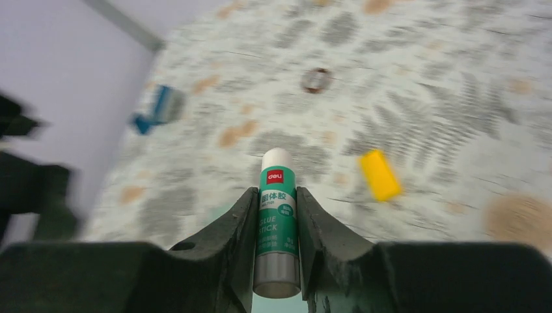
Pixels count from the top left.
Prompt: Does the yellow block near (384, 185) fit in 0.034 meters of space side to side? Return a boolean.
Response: true

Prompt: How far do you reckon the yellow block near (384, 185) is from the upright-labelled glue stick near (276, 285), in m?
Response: 0.190 meters

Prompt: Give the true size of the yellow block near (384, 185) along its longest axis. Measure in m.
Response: 0.051 meters

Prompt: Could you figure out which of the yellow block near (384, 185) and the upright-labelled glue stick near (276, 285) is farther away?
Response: the yellow block

